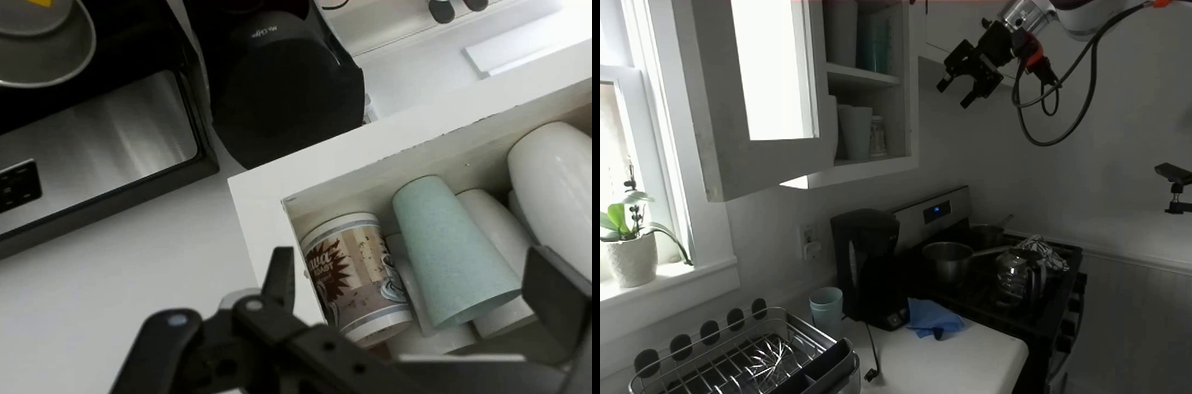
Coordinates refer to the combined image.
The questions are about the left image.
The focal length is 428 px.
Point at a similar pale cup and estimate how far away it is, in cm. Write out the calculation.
Pixel: (449, 250)
Opposite edges: (410, 261), (485, 235)
Span in pixels = √((485 - 410)² + (261 - 235)²) = 79 px
Physical span ≈ 7.0 cm
Depth = focal length × physical span / span in pixels = 428 × 7.0 / 79 = 37.9 cm
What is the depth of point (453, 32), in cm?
82.4
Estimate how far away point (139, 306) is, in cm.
66.3
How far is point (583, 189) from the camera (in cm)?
36.6
